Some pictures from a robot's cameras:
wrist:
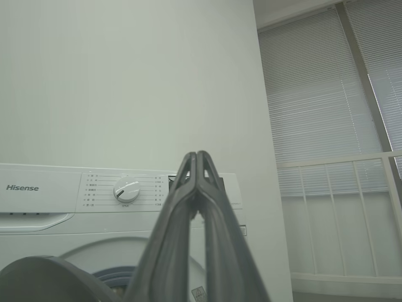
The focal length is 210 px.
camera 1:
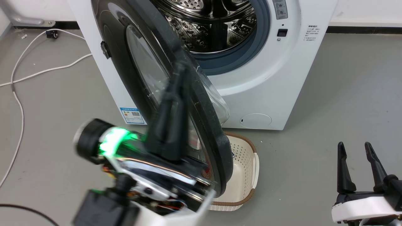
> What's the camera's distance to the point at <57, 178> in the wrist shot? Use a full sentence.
From where the picture was taken, the point at <57, 178> in the wrist shot is about 42.3 centimeters away.
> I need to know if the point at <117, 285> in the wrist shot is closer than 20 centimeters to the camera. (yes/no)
No.
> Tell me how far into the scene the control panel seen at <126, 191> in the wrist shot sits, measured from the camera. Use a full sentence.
Measured from the camera, the control panel seen at <126, 191> in the wrist shot is 46.2 centimeters away.
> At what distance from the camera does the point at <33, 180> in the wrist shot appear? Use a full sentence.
From the lens, the point at <33, 180> in the wrist shot is about 40.3 centimeters away.
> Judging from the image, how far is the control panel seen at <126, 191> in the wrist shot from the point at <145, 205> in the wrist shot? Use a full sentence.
The distance of the control panel seen at <126, 191> in the wrist shot from the point at <145, 205> in the wrist shot is about 5.3 centimeters.
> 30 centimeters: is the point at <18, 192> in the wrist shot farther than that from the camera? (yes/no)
Yes.
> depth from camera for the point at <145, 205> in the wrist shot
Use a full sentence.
From where the picture was taken, the point at <145, 205> in the wrist shot is about 47.3 centimeters away.
